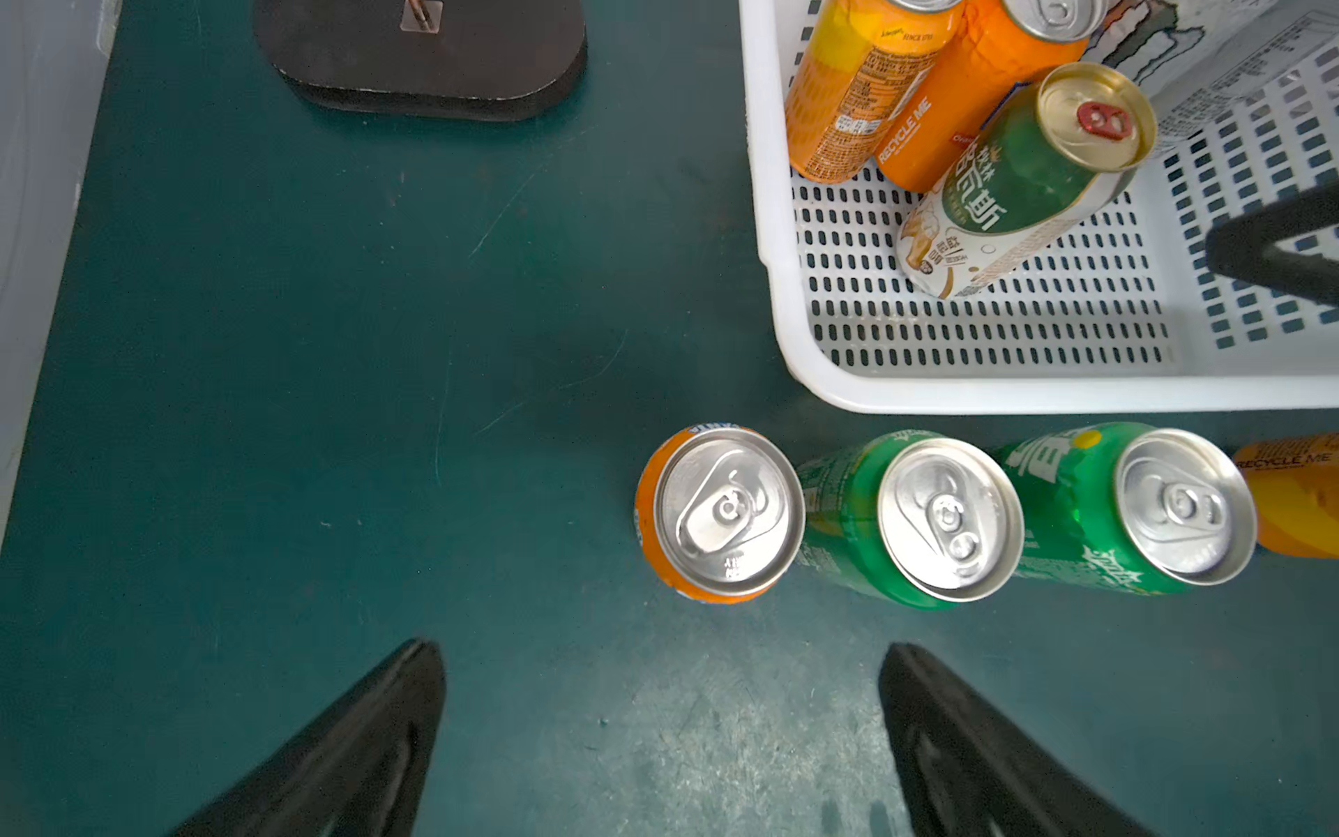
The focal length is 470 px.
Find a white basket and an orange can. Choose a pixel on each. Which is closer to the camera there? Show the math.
White basket: pixel (1109, 329), depth ~ 31.1 cm
Orange can: pixel (876, 44), depth ~ 22.4 cm
Comparison: 22.4 < 31.1
Closer: orange can
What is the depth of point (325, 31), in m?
0.311
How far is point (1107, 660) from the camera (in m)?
0.269
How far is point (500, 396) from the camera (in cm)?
28.2
